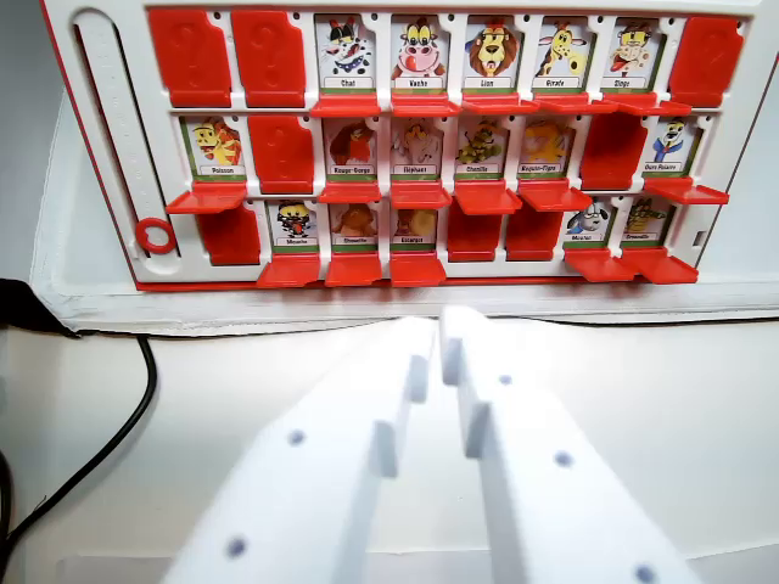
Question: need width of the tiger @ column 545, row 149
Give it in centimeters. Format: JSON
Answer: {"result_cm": 2.1}

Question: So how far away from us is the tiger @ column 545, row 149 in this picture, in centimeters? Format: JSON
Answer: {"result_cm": 21.1}

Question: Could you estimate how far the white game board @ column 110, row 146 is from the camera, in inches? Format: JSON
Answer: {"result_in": 7.7}

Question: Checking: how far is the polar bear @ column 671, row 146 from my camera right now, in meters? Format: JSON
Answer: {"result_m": 0.215}

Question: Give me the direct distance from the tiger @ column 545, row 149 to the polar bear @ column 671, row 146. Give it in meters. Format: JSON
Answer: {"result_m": 0.065}

